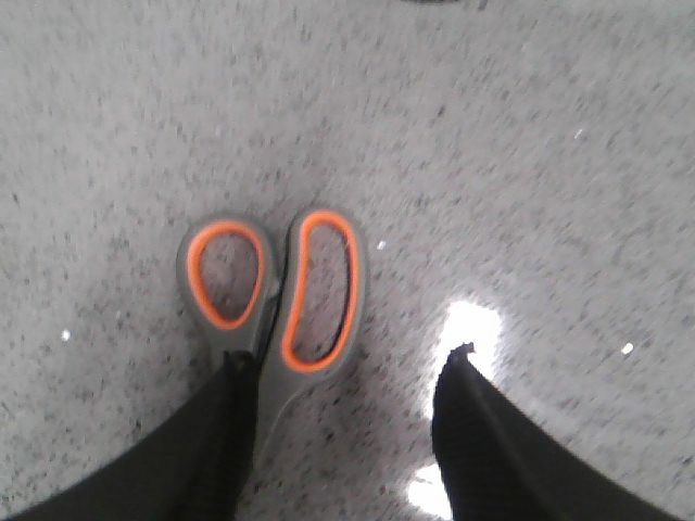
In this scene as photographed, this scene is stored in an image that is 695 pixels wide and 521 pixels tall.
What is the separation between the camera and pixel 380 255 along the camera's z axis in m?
0.228

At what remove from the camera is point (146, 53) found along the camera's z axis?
0.250 m

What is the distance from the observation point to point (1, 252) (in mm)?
228

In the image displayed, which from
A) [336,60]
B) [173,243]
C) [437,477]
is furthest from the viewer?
[336,60]

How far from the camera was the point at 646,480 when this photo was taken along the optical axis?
206 mm

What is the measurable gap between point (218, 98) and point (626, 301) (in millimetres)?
197

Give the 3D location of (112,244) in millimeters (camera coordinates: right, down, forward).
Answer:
(-100, 2, 229)

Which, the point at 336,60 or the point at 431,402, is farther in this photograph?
the point at 336,60

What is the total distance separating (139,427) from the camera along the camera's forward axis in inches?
8.33

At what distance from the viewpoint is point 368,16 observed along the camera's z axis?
25.5cm

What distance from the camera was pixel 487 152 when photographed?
0.238 metres

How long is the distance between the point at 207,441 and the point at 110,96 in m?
0.211

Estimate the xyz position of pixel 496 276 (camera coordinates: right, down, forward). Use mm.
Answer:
(62, 16, 225)

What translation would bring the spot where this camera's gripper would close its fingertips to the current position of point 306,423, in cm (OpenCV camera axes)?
(-1.6, 4.0, 9.6)

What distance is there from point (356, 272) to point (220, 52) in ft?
0.402

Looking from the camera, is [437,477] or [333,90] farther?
[333,90]

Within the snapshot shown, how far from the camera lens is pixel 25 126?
9.50 inches

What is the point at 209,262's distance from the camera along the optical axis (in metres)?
0.227

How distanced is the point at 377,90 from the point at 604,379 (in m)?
0.155

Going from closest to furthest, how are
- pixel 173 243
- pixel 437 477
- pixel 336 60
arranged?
pixel 437 477 < pixel 173 243 < pixel 336 60

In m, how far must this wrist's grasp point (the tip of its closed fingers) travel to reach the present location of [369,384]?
0.102

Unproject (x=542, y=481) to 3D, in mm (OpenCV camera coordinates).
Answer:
(25, 32, 71)

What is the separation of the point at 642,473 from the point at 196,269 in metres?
0.191

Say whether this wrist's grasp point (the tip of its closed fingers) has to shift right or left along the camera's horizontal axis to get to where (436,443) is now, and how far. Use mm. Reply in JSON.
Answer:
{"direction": "right", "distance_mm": 19}

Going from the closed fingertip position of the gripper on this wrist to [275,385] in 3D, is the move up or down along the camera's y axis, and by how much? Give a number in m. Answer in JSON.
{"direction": "down", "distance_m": 0.023}

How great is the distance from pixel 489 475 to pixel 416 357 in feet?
0.443
